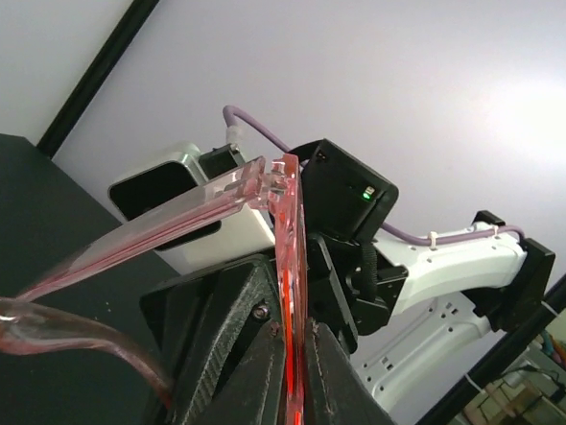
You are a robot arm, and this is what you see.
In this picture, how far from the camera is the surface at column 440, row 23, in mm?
721 millimetres.
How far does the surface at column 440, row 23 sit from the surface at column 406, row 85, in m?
0.134 metres.
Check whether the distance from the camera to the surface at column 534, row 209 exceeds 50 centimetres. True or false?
True.
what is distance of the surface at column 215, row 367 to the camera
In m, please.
0.131 metres.
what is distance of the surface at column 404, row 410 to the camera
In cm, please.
81.0 centimetres.
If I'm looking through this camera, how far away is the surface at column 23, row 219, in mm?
584 millimetres.
